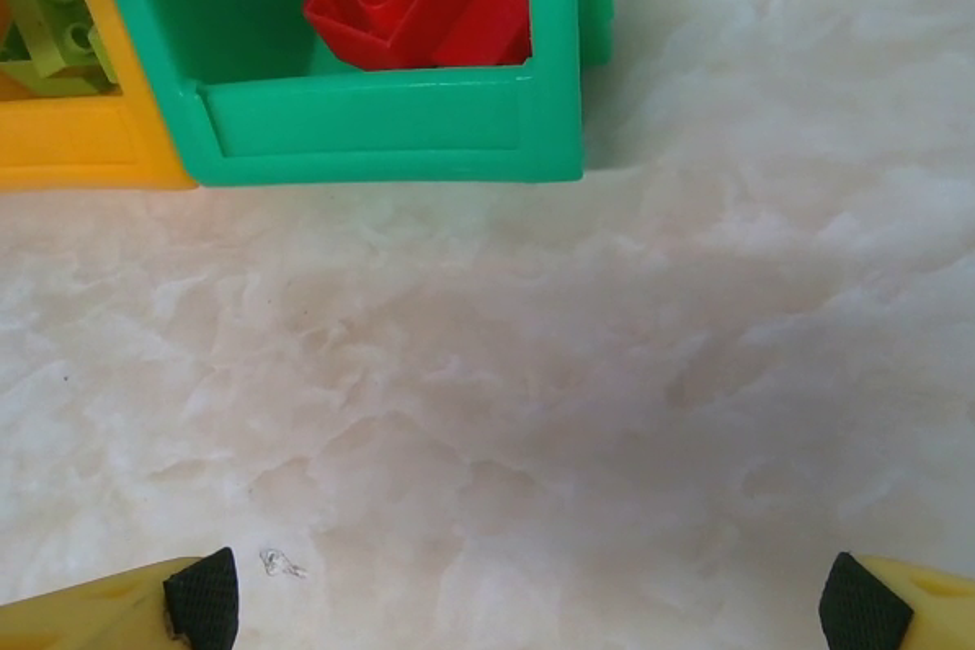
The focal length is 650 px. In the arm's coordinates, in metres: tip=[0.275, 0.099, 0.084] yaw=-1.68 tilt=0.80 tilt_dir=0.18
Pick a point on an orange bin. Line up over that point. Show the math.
Orange bin: pixel (106, 139)
Going straight down, the gripper lands at: (607, 573)
Offset right in the image ≈ -0.142 m
Offset up in the image ≈ 0.125 m
Image right, in the arm's axes = (cos(yaw), sin(yaw)) = (cos(-1.68), sin(-1.68)) = (-0.109, -0.994)
Image up, in the arm's axes = (-sin(yaw), cos(yaw)) = (0.994, -0.109)
Move = offset right · image right + offset up · image up = -0.142 · (-0.109, -0.994) + 0.125 · (0.994, -0.109) = (0.140, 0.128) m
Goal = tip + move = (0.275, 0.099) + (0.140, 0.128) = (0.415, 0.227) m
Length of the move = √(0.140² + 0.128²) = 0.190 m
Lined up before the move (within 0.02 m)? 0.190 ≥ 0.02, so no
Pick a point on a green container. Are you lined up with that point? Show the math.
Green container: pixel (263, 106)
Going straight down, the gripper lands at: (607, 573)
Offset right in the image ≈ -0.082 m
Offset up in the image ≈ 0.121 m
Image right, in the arm's axes = (cos(yaw), sin(yaw)) = (cos(-1.68), sin(-1.68)) = (-0.109, -0.994)
Image up, in the arm's axes = (-sin(yaw), cos(yaw)) = (0.994, -0.109)
Move = offset right · image right + offset up · image up = -0.082 · (-0.109, -0.994) + 0.121 · (0.994, -0.109) = (0.129, 0.068) m
Goal = tip + move = (0.275, 0.099) + (0.129, 0.068) = (0.404, 0.167) m
Length of the move = √(0.129² + 0.068²) = 0.146 m
Lined up (within 0.02 m)? 0.146 ≥ 0.02, so no
